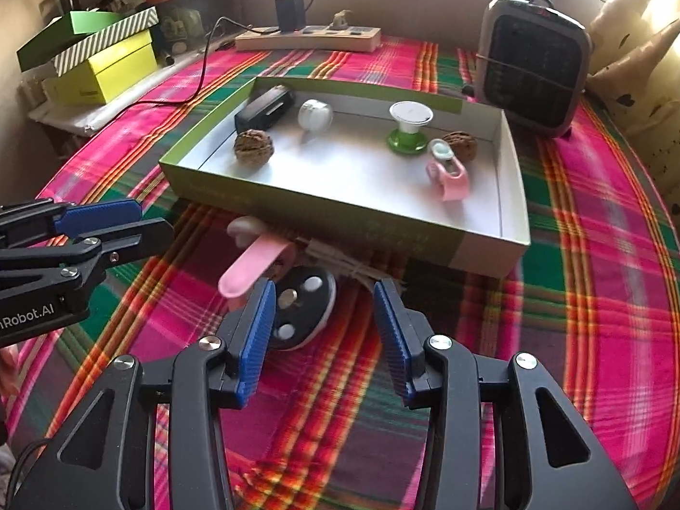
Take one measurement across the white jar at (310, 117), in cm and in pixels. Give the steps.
Actual size ≈ 2.9 cm
Edge pixels: (298, 113), (330, 124)
Size in the image = √((330 - 298)² + (124 - 113)²) = 34 px
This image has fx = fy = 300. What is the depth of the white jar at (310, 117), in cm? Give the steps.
Depth = focal length × actual size / size in the image = 300 × 2.9 / 34 = 25.6 cm
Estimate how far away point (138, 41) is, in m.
0.413
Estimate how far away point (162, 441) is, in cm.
10.0
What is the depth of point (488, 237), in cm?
12.9
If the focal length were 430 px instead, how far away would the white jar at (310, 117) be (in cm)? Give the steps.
Depth = focal length × actual size / size in the image = 430 × 2.9 / 34 = 36.7 cm
